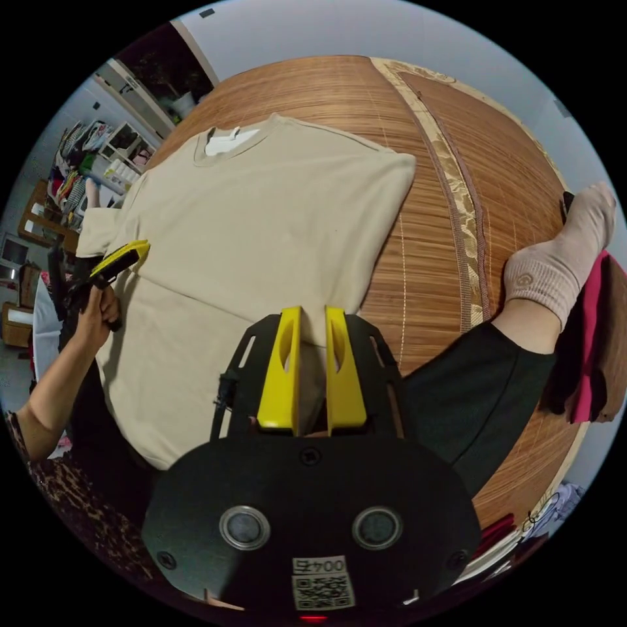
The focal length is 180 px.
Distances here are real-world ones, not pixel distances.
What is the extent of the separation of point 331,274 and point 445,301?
13.5cm

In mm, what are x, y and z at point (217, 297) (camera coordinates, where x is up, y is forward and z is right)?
(24, 201, -118)

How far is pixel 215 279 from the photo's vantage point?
20.5cm

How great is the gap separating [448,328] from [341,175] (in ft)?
0.73

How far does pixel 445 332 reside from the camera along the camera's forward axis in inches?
6.82

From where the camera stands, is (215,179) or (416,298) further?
(215,179)

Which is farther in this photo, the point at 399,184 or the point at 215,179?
the point at 215,179

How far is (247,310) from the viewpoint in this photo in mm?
192

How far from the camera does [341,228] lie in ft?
0.59

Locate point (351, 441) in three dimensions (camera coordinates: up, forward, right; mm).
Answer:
(-38, 48, 12)

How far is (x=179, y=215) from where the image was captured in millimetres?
229

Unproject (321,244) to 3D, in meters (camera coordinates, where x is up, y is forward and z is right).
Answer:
(0.077, 0.184, 0.007)

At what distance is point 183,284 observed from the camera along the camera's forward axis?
0.21 metres

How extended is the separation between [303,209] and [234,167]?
17.8 cm

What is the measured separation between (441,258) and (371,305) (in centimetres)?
10.6

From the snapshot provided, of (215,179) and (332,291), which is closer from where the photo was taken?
(332,291)

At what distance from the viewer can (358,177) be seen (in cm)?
17.8

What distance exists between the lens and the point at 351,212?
0.18 meters

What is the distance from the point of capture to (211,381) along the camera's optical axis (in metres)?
0.21

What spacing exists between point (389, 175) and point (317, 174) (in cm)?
9.1

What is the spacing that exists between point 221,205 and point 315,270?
17.8 cm
